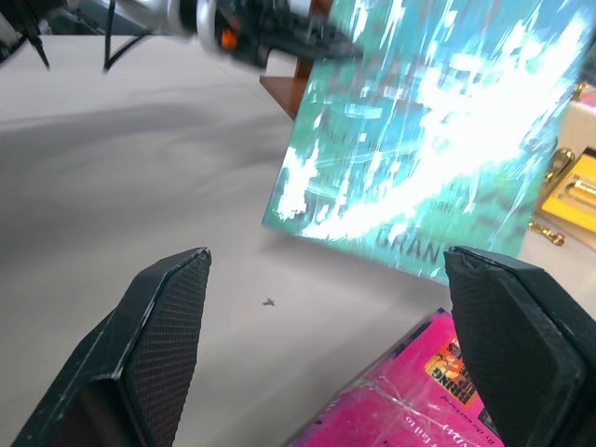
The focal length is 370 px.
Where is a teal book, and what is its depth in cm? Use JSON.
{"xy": [419, 159], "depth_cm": 23.6}
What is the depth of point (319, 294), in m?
0.267
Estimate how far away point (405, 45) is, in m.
0.242
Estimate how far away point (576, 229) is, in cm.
40.9
